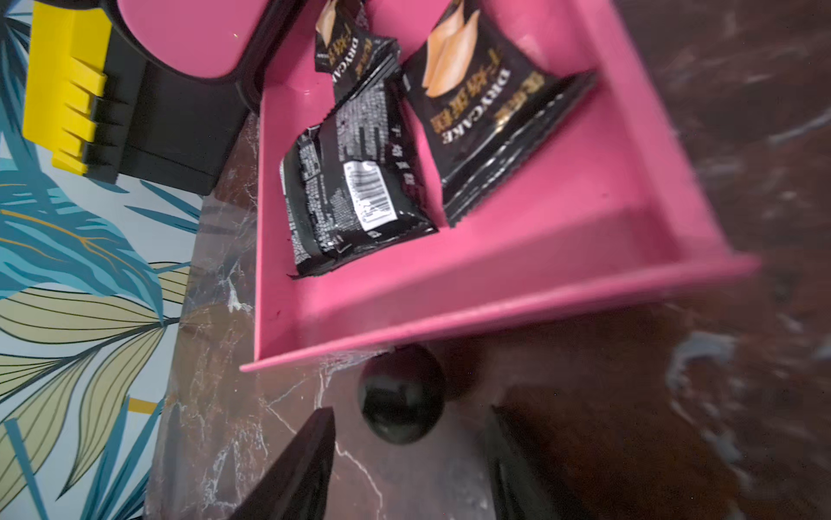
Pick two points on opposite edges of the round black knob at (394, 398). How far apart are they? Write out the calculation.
True size ≈ 2.9 cm
Opposite edges: (361, 410), (445, 381)
Size in pixels = √((445 - 361)² + (410 - 381)²) = 89 px
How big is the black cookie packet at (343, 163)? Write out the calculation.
True size ≈ 6.1 cm
Opposite edges: (330, 114), (367, 254)
Size in pixels = √((367 - 330)² + (254 - 114)²) = 145 px
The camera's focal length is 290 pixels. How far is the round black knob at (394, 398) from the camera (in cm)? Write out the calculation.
Distance from the camera = focal length × true size / size in pixels = 290 × 2.9 / 89 = 9.4 cm
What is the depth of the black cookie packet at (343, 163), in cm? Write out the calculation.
Distance from the camera = focal length × true size / size in pixels = 290 × 6.1 / 145 = 12.2 cm
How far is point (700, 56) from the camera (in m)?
0.08
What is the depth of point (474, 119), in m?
0.10
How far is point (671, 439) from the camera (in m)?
0.07
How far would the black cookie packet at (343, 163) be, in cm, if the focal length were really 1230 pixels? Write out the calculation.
Distance from the camera = focal length × true size / size in pixels = 1230 × 6.1 / 145 = 51.7 cm
